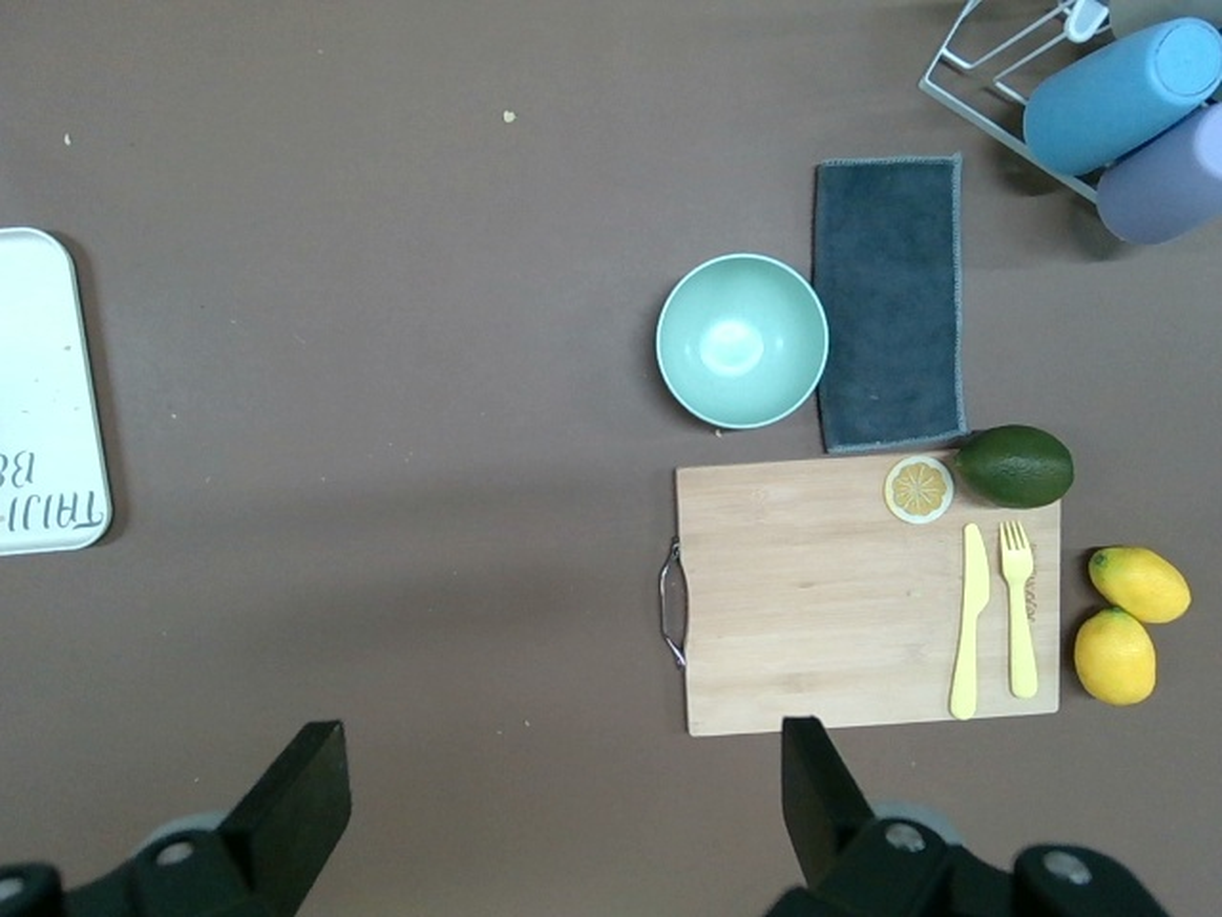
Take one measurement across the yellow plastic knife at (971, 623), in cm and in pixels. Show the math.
Actual size: about 16.7 cm
Edge pixels: (963, 719), (979, 531)
Size in pixels = sqrt((979 - 963)^2 + (719 - 531)^2) = 189 px
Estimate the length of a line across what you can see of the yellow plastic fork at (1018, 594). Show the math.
Actual size: about 15.6 cm
Edge pixels: (1015, 522), (1023, 697)
Size in pixels = sqrt((1023 - 1015)^2 + (697 - 522)^2) = 175 px
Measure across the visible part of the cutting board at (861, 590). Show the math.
Actual size: about 32.2 cm
Edge pixels: (688, 601), (1058, 579)
Size in pixels = sqrt((1058 - 688)^2 + (601 - 579)^2) = 371 px
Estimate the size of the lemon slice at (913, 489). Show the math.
Actual size: about 5.9 cm
Edge pixels: (884, 489), (953, 489)
Size in pixels = 953 - 884 = 69 px
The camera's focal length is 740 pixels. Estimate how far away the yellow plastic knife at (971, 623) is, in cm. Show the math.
Distance = focal length * actual size / size in pixels = 740 * 16.7 / 189 = 65.4 cm
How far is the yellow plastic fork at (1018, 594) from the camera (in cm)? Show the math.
Distance = focal length * actual size / size in pixels = 740 * 15.6 / 175 = 66.0 cm
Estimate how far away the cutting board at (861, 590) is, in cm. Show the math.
Distance = focal length * actual size / size in pixels = 740 * 32.2 / 371 = 64.2 cm
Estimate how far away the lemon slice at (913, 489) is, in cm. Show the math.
Distance = focal length * actual size / size in pixels = 740 * 5.9 / 69 = 63.3 cm
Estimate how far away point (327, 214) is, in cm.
60.4
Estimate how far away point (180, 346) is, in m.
0.613
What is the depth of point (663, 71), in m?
0.597
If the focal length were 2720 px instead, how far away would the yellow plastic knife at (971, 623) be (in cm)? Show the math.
Distance = focal length * actual size / size in pixels = 2720 * 16.7 / 189 = 240.3 cm
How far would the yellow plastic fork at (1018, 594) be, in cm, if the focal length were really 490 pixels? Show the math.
Distance = focal length * actual size / size in pixels = 490 * 15.6 / 175 = 43.7 cm
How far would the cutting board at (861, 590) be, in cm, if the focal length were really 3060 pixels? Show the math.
Distance = focal length * actual size / size in pixels = 3060 * 32.2 / 371 = 265.6 cm
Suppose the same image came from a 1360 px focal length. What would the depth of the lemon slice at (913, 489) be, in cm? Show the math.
Distance = focal length * actual size / size in pixels = 1360 * 5.9 / 69 = 116.3 cm
